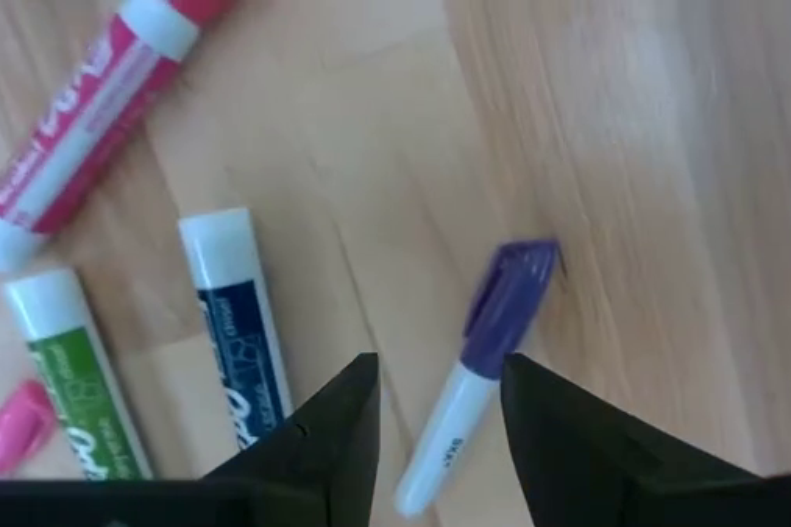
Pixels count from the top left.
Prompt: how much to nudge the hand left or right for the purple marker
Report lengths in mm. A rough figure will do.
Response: right 10

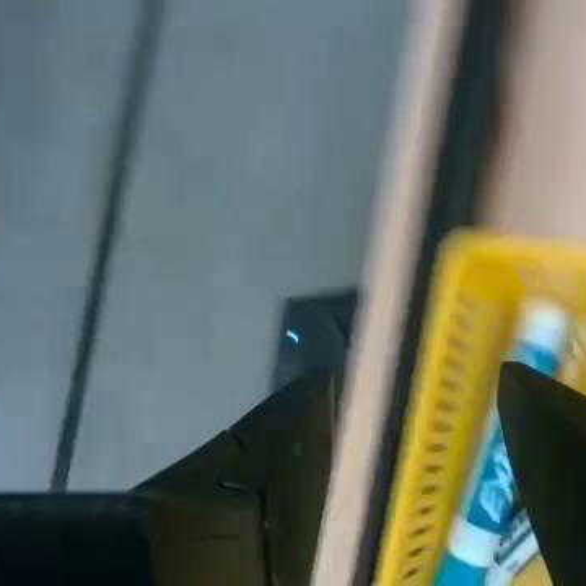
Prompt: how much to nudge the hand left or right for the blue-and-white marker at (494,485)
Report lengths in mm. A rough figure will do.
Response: right 31

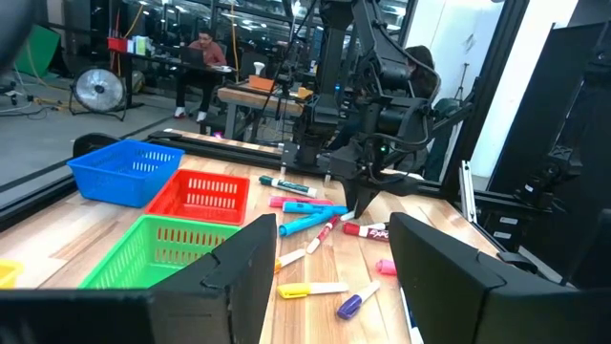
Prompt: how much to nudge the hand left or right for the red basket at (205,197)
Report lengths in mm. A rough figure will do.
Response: left 177

